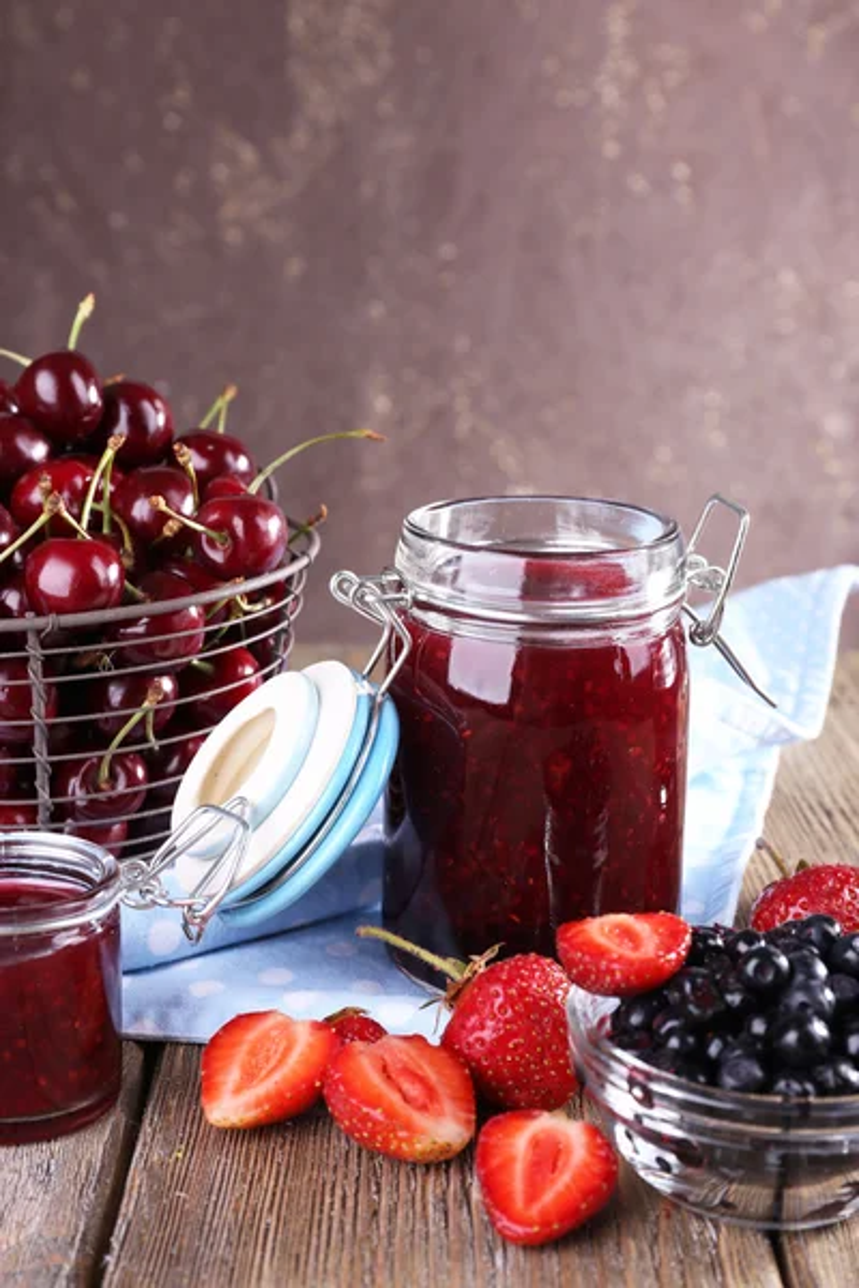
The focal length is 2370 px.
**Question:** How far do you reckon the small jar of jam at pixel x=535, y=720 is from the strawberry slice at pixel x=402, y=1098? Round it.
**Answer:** around 10 centimetres

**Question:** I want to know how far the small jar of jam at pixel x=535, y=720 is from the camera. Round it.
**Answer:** around 57 centimetres

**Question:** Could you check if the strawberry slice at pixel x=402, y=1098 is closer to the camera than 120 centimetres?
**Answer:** yes

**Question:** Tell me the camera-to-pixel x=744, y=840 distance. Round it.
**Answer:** around 67 centimetres

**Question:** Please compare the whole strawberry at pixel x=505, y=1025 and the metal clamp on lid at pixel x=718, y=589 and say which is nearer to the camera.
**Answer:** the whole strawberry

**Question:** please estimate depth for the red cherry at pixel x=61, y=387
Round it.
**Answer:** around 64 centimetres

